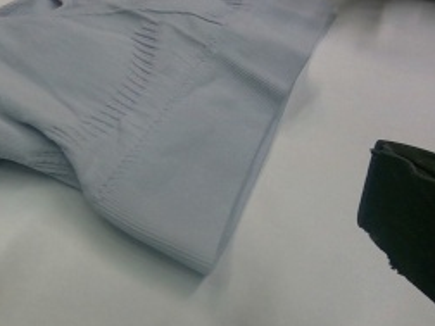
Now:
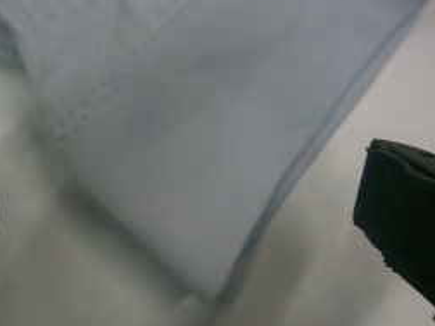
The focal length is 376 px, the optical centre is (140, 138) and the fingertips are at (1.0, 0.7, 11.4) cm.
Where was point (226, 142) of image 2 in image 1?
[194, 191]
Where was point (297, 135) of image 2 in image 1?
[234, 182]
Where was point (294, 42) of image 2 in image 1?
[217, 134]
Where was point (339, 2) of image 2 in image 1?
[234, 112]
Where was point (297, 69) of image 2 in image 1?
[223, 148]
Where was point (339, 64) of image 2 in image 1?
[246, 143]
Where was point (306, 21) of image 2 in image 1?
[219, 124]
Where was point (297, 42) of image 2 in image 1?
[218, 134]
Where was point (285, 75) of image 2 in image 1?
[217, 151]
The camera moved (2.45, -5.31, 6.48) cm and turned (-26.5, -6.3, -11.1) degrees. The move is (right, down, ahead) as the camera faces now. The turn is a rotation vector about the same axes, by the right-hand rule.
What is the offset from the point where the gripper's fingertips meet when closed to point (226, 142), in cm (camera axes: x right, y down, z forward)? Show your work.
Same point in image 1: (194, 191)
Lens distortion: small
With the camera's turn undone = (194, 191) rotated by (26.5, 6.3, 11.1) degrees = (246, 27)
Disparity in y = 27 - 142 = -115 px
Pixels from centre = 27 - 138 = -111 px
Depth = (focal length × move down - pixels from centre × move ahead) / disparity = (376 × (-5.31) - (-111) × 6.48) / (-115) = (-1996.56 - (-719.28)) / (-115) = -1277.28 / (-115) = 11.1 cm
Right of the camera = (x - centre x) × depth / focal length = (226 - 140) × 11.1 / 376 = 2.5 cm
Down from the camera = (y - centre y) × depth / focal length = (142 - 138) × 11.1 / 376 = 0.1 cm
Offset = (right, down, depth) - fingertips = (2.5, 0.1, 11.1) - (1.0, 0.7, 11.4) = (1.5, -0.6, -0.3) cm
Between the fingers? yes
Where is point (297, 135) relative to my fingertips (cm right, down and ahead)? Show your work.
Same point in image 1: (234, 182)
Lens distortion: small
With the camera's turn undone = (234, 182) rotated by (26.5, 6.3, 11.1) degrees = (292, 26)
Disparity in y = 26 - 135 = -109 px
Pixels from centre = 26 - 138 = -112 px
Depth = (focal length × move down - pixels from centre × move ahead) / disparity = (376 × (-5.31) - (-112) × 6.48) / (-109) = (-1996.56 - (-725.76)) / (-109) = -1270.8 / (-109) = 11.7 cm
Right of the camera = (x - centre x) × depth / focal length = (297 - 140) × 11.7 / 376 = 4.9 cm
Down from the camera = (y - centre y) × depth / focal length = (135 - 138) × 11.7 / 376 = -0.1 cm
Offset = (right, down, depth) - fingertips = (4.9, -0.1, 11.7) - (1.0, 0.7, 11.4) = (3.9, -0.8, 0.3) cm
Between the fingers? maybe
